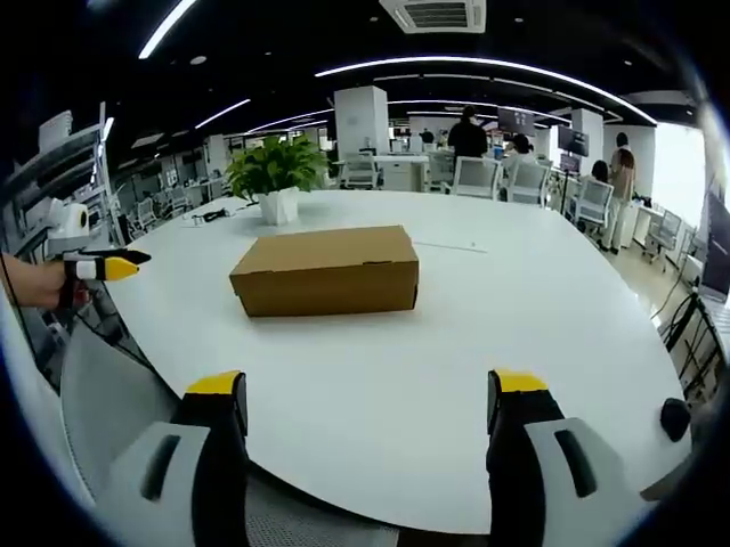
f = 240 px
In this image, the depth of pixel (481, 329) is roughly 33.0 cm.
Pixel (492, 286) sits 42.4 cm from the camera.
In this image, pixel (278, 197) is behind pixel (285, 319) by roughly 38.8 cm.
